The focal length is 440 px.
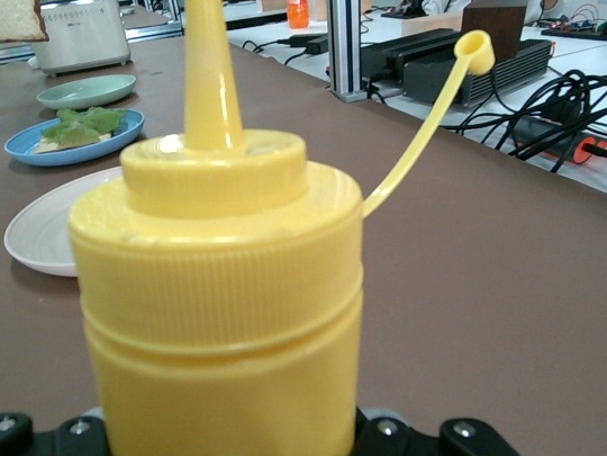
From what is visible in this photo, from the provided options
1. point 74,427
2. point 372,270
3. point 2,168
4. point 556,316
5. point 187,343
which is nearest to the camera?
point 187,343

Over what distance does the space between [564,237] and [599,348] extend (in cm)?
12.1

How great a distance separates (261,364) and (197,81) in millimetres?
49

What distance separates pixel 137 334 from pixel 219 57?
0.156 ft

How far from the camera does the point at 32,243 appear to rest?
375 millimetres

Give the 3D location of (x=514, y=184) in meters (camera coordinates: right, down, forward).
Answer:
(0.207, -0.043, 0.436)

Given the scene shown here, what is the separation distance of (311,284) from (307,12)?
183.5 centimetres

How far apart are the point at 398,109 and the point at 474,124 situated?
0.14 meters

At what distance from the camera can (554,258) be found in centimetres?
32.9

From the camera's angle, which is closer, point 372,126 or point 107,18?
point 372,126

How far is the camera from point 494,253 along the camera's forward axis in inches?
13.37

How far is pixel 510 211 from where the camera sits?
0.39 m

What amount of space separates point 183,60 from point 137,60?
18.2 centimetres

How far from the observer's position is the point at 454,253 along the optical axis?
13.51 inches

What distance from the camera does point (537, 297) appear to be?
29.4 centimetres

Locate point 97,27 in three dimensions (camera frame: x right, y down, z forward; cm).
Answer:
(-58.2, -56.5, 119.1)

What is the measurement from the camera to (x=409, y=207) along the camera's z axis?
409 mm

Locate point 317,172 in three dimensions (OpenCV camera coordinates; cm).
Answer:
(0.3, -1.1, 8.7)

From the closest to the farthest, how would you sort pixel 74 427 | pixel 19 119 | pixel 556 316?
pixel 74 427
pixel 556 316
pixel 19 119

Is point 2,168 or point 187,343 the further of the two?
point 2,168

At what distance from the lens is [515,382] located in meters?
0.24

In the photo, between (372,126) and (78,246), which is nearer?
(78,246)

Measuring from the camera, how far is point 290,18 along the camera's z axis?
1.70 m
